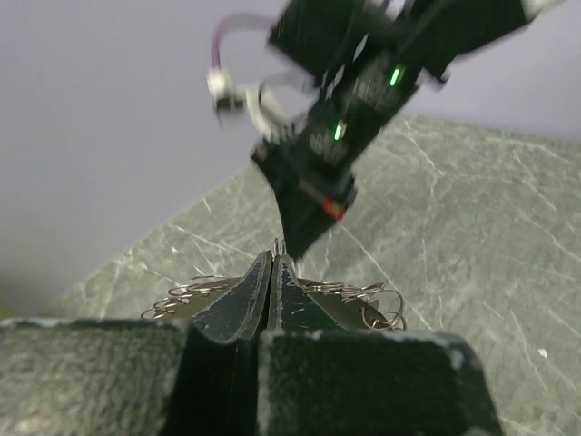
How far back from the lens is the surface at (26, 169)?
Around 53.7 cm.
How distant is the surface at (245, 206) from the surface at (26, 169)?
Somewhere around 36.1 cm.
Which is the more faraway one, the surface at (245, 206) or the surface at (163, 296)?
It would be the surface at (245, 206).
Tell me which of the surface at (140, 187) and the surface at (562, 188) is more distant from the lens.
The surface at (140, 187) is the more distant one.
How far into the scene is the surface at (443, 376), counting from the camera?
It's roughly 3.1 cm from the lens.
